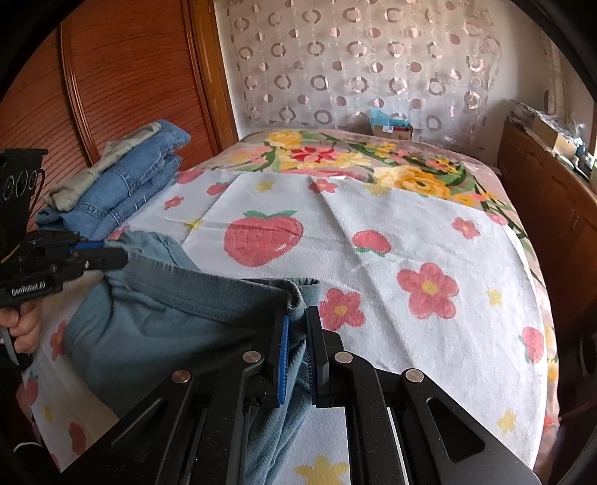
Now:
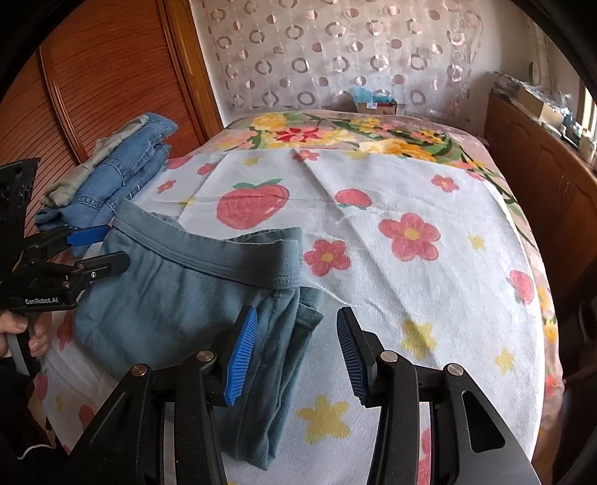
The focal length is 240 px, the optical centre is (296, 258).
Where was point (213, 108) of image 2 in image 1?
[229, 117]
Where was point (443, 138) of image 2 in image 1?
[457, 167]
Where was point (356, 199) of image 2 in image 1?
[374, 243]
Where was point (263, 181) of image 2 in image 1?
[276, 211]
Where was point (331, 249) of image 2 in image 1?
[345, 301]
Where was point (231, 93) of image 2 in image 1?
[249, 105]
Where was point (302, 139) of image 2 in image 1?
[317, 159]
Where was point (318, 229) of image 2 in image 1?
[333, 276]
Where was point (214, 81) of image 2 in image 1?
[233, 91]
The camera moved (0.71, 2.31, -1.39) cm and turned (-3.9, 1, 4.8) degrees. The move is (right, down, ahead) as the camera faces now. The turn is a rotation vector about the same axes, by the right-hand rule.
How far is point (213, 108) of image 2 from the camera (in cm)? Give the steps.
Same point in image 1: (229, 117)
Lens distortion: too large to triangulate
Depth ≈ 174.4 cm
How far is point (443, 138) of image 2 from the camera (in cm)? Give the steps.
Same point in image 1: (457, 167)
Lens distortion: too large to triangulate
Depth ≈ 90.3 cm
